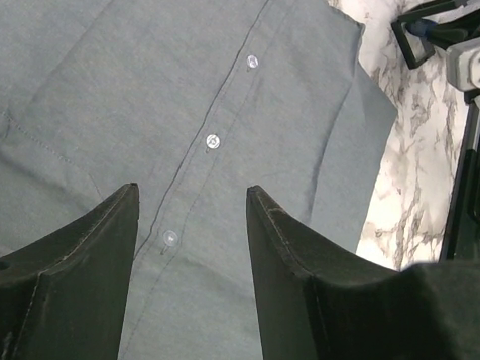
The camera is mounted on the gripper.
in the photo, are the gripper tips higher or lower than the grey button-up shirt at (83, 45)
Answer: Lower.
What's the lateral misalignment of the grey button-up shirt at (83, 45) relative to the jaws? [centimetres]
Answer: Left by 8.1 cm.
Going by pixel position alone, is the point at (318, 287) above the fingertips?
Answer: No.
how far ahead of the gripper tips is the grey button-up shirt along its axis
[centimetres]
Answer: 14.7 cm.
